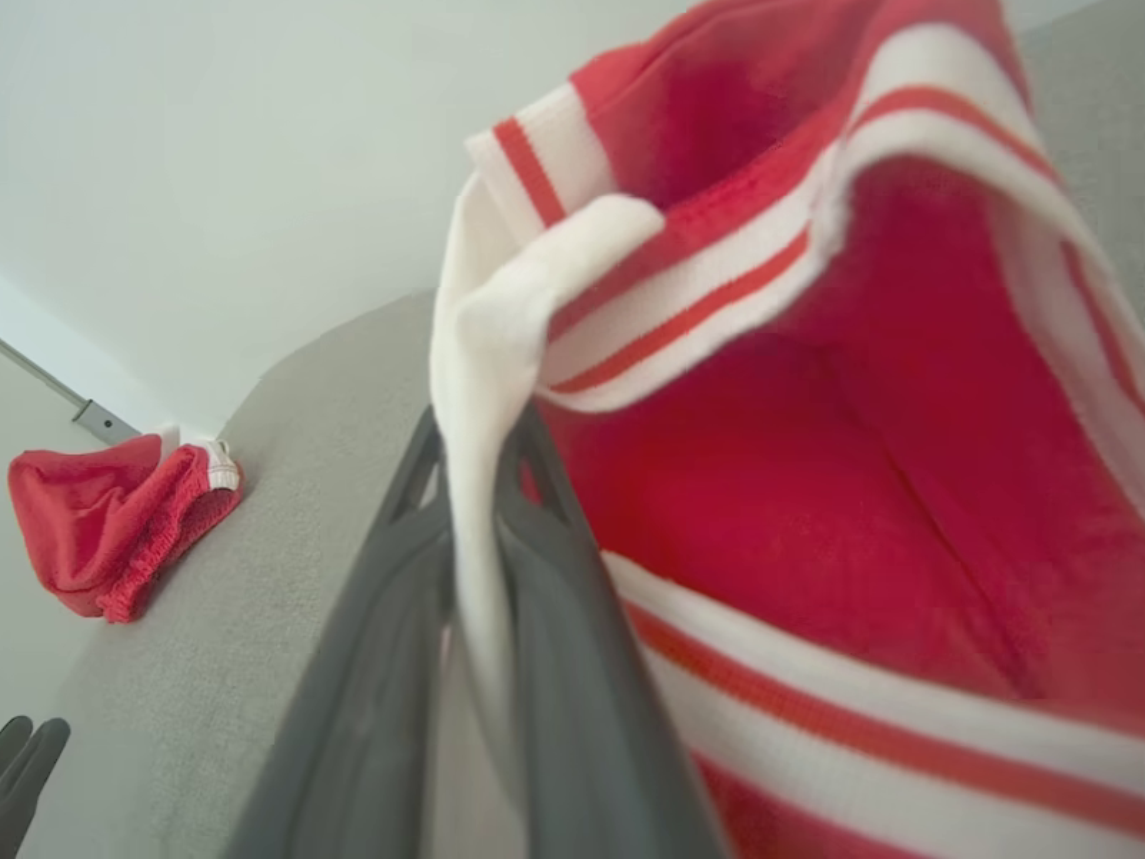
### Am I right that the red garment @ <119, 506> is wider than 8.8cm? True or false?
True

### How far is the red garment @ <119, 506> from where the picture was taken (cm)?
49.4

